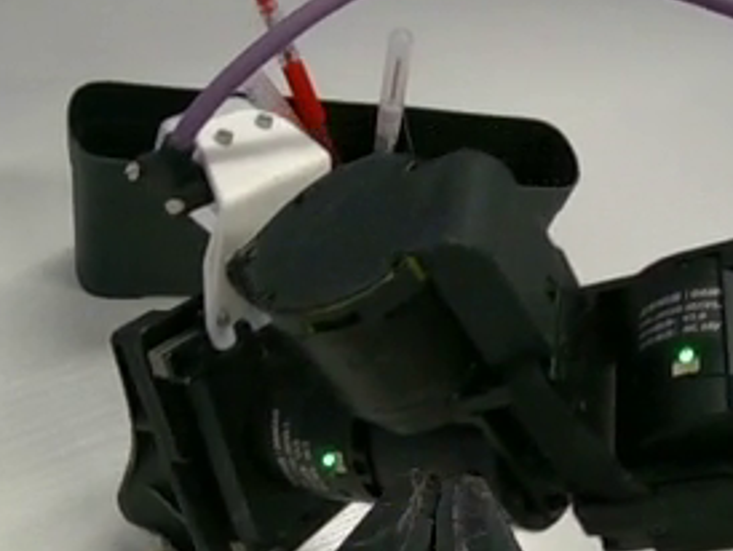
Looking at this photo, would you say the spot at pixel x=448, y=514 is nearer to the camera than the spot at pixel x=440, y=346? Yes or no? yes
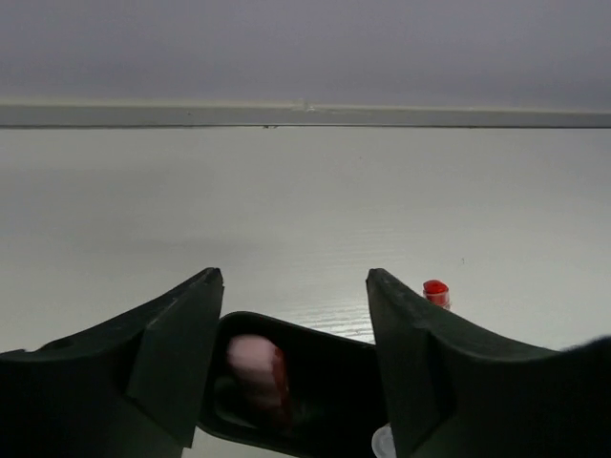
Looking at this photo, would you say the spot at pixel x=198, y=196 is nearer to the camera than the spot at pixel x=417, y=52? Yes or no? yes
